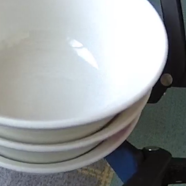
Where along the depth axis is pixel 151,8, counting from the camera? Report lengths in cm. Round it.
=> Maybe 11 cm.
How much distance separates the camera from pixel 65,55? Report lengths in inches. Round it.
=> The camera is 6 in from pixel 65,55.
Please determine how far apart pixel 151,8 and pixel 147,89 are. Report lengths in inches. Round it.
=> ~2 in
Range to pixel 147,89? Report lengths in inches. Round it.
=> The depth is 3 in.
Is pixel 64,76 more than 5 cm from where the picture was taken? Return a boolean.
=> True
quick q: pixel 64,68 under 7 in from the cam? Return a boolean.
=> True
